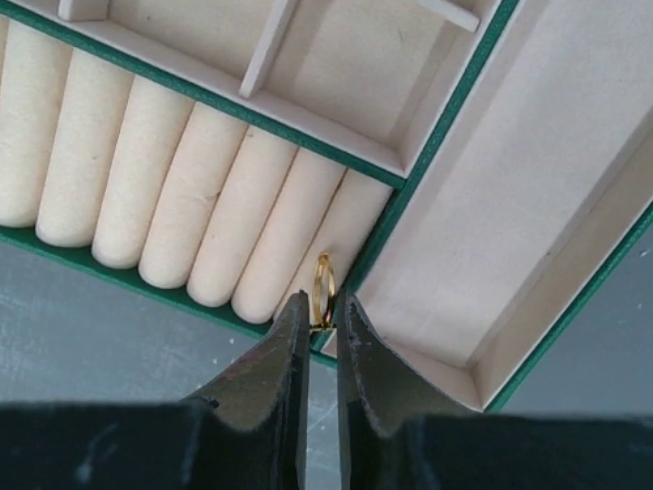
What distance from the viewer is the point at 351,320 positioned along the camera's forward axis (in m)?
0.118

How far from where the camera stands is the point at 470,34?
0.125 meters

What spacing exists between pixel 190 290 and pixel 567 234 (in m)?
0.123

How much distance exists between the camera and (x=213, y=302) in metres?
0.165

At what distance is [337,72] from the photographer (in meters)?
0.144

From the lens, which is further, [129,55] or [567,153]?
[567,153]

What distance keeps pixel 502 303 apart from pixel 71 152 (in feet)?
0.476

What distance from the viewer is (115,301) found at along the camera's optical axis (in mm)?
192

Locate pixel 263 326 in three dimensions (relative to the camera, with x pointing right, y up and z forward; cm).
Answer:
(-2.1, -2.7, 17.0)

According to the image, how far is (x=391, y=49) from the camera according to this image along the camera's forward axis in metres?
0.140

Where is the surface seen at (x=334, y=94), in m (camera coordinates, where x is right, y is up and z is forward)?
(0.003, 0.043, 0.147)

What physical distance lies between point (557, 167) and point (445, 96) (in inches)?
1.94

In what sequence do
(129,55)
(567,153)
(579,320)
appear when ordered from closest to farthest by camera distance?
(129,55) < (567,153) < (579,320)

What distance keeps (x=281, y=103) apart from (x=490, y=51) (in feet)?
0.187

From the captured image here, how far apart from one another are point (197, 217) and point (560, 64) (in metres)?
0.113

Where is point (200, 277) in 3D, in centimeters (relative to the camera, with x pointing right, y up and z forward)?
(-3.9, -1.0, 16.1)

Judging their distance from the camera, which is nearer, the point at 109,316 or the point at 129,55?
the point at 129,55

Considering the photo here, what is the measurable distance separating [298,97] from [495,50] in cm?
5.6

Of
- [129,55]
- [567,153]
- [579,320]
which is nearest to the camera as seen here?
[129,55]

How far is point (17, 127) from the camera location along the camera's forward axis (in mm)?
143

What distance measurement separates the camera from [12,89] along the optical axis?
138 millimetres

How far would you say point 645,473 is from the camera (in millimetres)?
31
